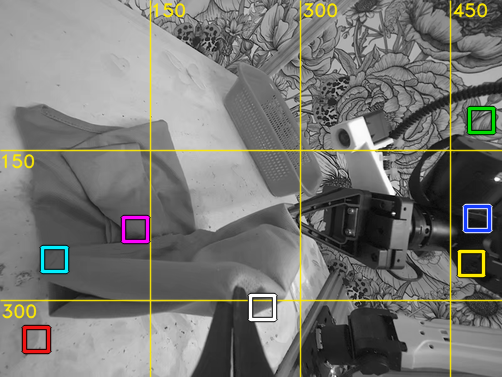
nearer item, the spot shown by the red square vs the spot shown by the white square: the spot shown by the white square
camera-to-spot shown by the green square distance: 56 cm
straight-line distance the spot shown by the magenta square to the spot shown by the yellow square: 38 cm
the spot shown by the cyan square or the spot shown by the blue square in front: the spot shown by the cyan square
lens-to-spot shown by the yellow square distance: 25 cm
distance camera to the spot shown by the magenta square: 24 cm
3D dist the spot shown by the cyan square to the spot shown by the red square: 6 cm
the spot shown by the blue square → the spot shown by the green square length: 51 cm
